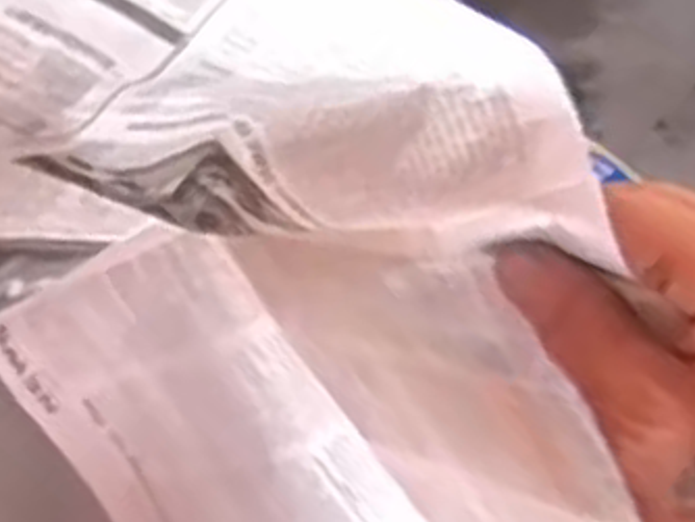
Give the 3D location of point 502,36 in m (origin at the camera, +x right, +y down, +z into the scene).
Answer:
(0.040, -0.058, 0.343)

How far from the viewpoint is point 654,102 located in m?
1.625

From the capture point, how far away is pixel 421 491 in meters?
0.571

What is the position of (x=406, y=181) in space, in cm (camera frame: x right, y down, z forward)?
(1.7, -2.3, 38.1)

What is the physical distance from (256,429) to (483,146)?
0.315 metres

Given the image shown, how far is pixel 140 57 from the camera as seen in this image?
34.7cm

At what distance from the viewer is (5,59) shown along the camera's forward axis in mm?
356

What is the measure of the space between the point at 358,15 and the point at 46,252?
13.22 inches

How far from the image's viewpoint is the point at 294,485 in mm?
651

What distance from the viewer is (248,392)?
24.97 inches

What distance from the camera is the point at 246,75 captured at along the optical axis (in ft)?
1.161

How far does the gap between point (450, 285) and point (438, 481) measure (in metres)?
0.166

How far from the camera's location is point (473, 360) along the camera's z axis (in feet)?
1.445

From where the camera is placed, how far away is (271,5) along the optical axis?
0.333 m

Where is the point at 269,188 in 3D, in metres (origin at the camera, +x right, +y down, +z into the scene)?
(-0.025, -0.024, 0.433)

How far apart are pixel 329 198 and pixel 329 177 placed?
0.41 inches
